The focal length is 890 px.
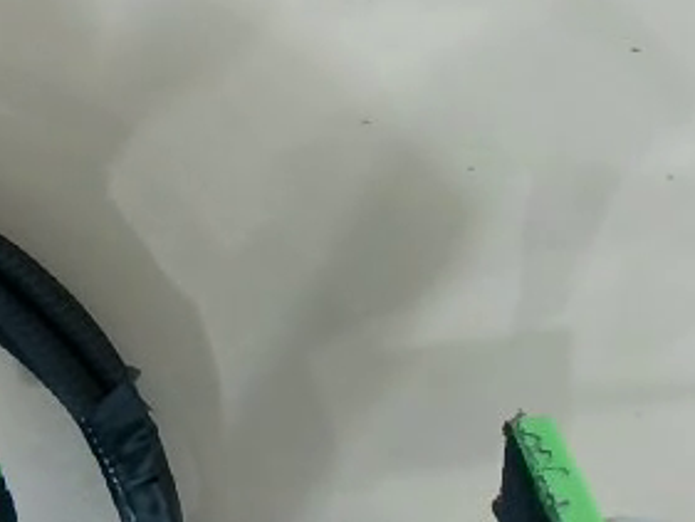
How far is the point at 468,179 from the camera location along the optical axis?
0.15 m

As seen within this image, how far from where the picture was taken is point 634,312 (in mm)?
170

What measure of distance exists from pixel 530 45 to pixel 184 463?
10.1cm

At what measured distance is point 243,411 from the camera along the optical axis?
0.17 meters

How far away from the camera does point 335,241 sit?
0.503ft

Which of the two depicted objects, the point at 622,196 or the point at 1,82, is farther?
the point at 622,196

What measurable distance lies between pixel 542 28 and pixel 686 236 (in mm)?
52

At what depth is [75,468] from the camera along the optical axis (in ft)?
0.54

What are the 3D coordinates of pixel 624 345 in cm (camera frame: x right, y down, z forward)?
(5.6, 1.7, 17.3)

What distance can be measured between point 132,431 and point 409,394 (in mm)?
53

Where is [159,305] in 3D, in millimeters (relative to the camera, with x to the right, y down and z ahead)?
(-33, 8, 153)

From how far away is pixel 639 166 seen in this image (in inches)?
6.18

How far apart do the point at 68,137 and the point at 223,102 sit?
26 mm

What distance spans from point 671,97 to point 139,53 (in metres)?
0.09

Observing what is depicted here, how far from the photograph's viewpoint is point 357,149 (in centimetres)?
14.7

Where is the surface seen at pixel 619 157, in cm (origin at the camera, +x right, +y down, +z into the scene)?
(4.9, -1.8, 15.5)

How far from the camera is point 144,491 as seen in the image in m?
0.15

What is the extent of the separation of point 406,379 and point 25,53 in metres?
0.09

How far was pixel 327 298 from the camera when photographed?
0.518ft
